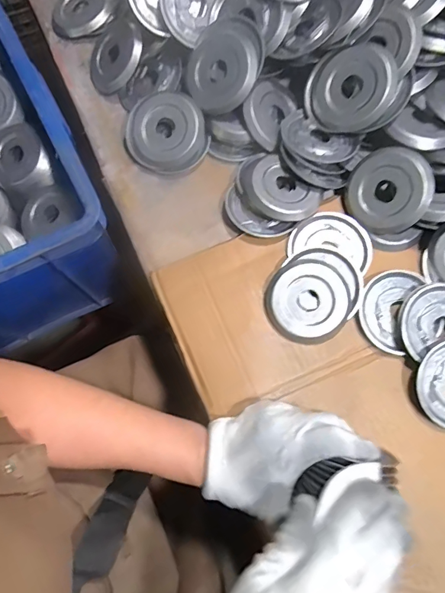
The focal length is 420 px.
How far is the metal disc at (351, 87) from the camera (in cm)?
44.4
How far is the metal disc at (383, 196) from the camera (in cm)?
43.0
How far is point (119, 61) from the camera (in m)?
0.497
